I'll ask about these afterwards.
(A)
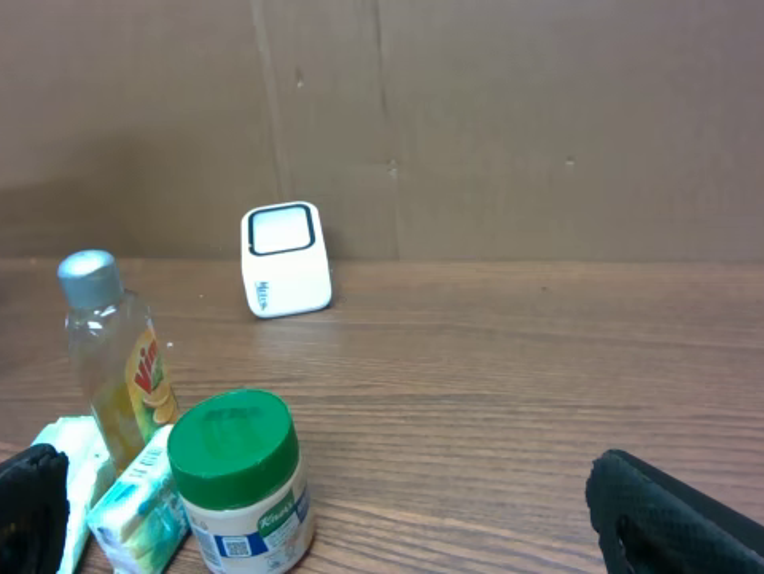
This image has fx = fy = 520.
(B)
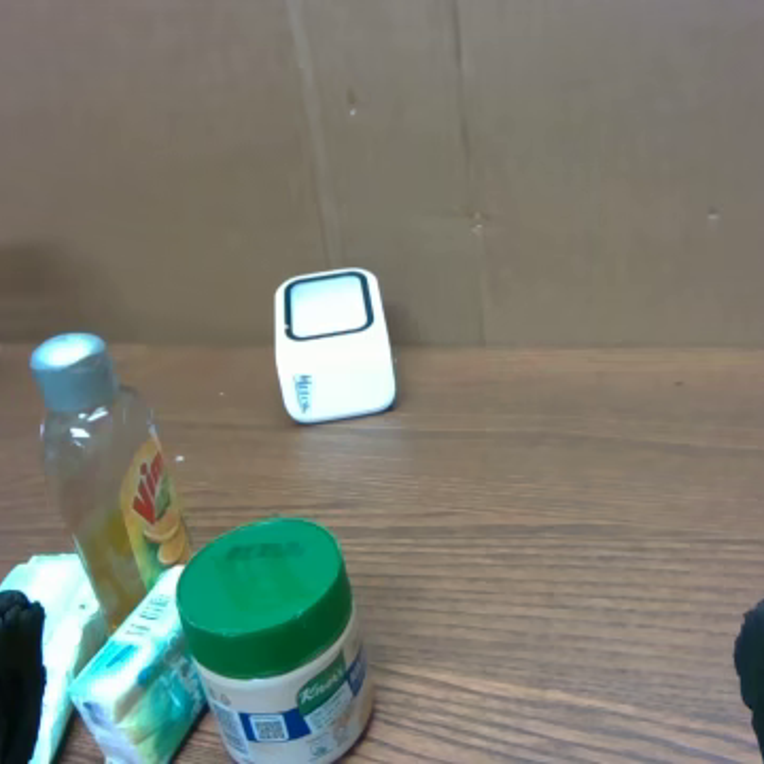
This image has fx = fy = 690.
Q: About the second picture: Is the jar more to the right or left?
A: left
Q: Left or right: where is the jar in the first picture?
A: left
